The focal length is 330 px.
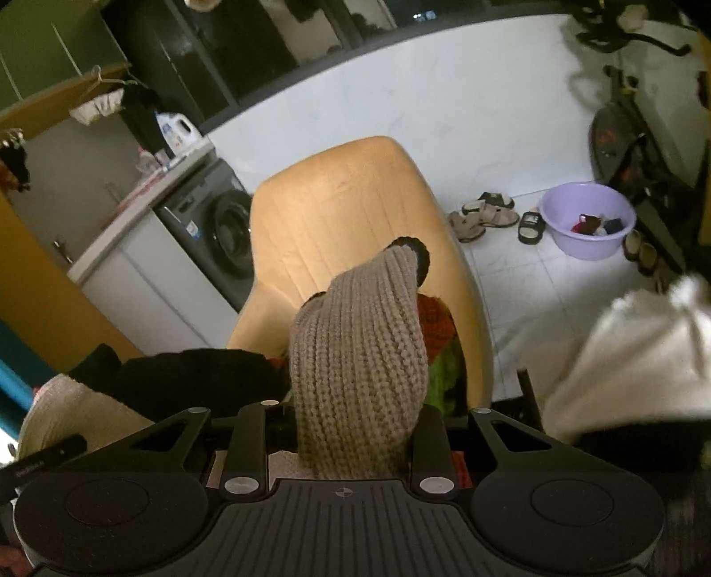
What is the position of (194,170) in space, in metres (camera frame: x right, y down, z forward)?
(-0.802, -0.755, 1.651)

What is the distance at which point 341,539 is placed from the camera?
0.142ft

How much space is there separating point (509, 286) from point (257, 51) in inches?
71.42

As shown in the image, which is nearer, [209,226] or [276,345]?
[276,345]

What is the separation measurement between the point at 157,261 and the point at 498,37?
193.6 centimetres

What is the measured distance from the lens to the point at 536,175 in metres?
1.541

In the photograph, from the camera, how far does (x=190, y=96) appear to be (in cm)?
166.1

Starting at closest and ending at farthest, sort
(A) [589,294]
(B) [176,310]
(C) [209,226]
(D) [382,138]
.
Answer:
1. (D) [382,138]
2. (A) [589,294]
3. (B) [176,310]
4. (C) [209,226]

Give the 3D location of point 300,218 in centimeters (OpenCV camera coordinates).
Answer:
(-9.3, -21.7, 81.8)

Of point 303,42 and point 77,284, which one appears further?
point 303,42

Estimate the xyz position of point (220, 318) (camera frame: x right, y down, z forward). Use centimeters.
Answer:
(-57.7, 6.5, 158.6)

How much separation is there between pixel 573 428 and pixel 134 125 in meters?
2.451

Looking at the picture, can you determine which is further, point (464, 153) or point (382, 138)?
point (464, 153)

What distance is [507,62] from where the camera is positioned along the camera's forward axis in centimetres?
118.5

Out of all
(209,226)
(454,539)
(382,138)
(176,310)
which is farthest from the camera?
(209,226)

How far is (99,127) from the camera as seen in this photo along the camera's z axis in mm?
1375

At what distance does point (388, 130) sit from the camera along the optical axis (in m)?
1.593

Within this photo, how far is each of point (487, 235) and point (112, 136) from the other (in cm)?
219.9

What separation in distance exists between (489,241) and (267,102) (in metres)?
1.399

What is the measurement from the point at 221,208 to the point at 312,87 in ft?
2.715

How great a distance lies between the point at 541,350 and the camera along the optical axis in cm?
50.9

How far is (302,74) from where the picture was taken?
1.509 meters

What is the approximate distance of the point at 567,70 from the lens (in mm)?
1092
